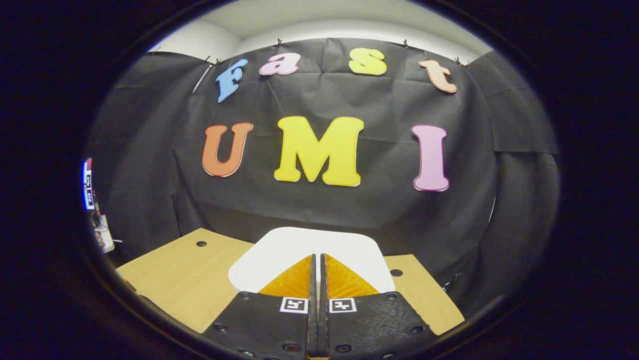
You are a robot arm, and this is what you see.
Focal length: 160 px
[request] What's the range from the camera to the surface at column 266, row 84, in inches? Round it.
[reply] 25
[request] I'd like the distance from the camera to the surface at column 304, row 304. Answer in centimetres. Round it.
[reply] 7
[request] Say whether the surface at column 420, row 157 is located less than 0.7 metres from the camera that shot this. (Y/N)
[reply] Y
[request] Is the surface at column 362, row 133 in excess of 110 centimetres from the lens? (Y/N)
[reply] N
